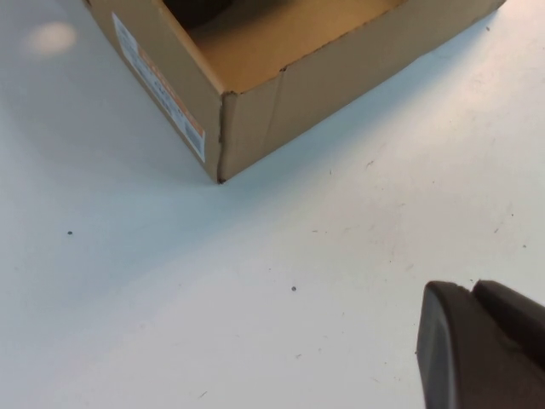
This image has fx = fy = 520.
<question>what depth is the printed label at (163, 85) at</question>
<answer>33.5 centimeters</answer>
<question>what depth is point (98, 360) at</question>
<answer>32.6 centimeters</answer>
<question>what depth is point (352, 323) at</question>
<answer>35.7 centimeters</answer>
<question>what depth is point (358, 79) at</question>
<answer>36.4 centimeters</answer>
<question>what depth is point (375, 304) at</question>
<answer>36.4 centimeters</answer>
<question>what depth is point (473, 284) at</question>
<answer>38.0 centimeters</answer>
